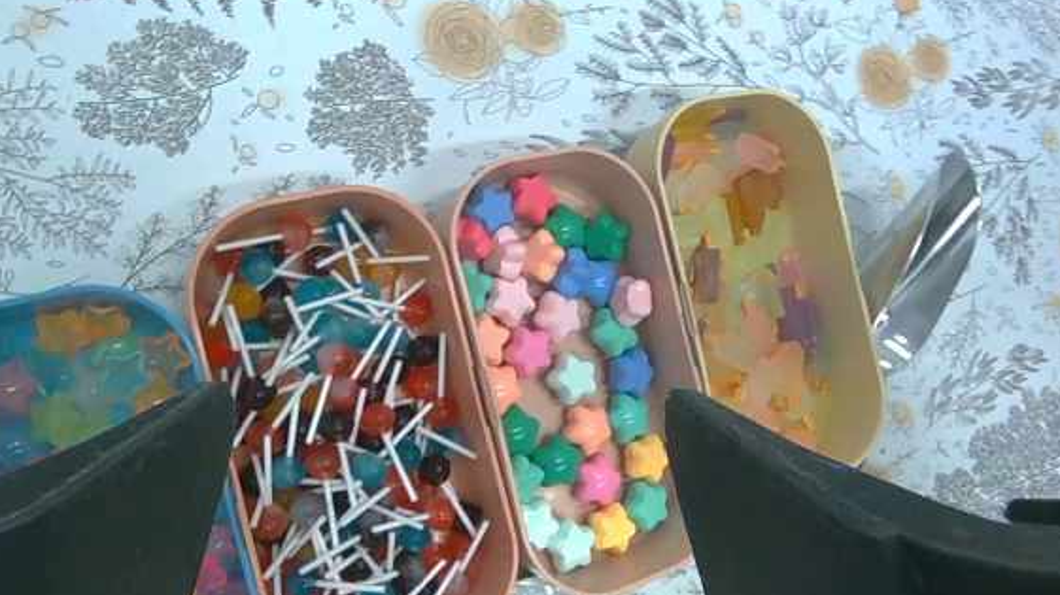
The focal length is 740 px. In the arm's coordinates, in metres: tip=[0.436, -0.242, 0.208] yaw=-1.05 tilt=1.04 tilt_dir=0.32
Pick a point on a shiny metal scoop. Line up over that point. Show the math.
Shiny metal scoop: pixel (915, 263)
Where the gripper would land: (324, 405)
Offset right in the picture ≈ 0.290 m
Offset up in the picture ≈ 0.072 m
Picture right, in the arm's axes = (cos(yaw), sin(yaw)) = (cos(-1.05), sin(-1.05)) = (0.498, -0.867)
Picture up, in the arm's axes = (-sin(yaw), cos(yaw)) = (0.867, 0.498)
Move = offset right × picture right + offset up × picture up = 0.290 × (0.498, -0.867) + 0.072 × (0.867, 0.498) = (0.207, -0.216) m
Goal = tip + move = (0.436, -0.242) + (0.207, -0.216) = (0.643, -0.458) m
Length of the move = √(0.207² + (-0.216)²) = 0.299 m
Lined up before moving (within 0.02 m)? 0.299 ≥ 0.02, so no
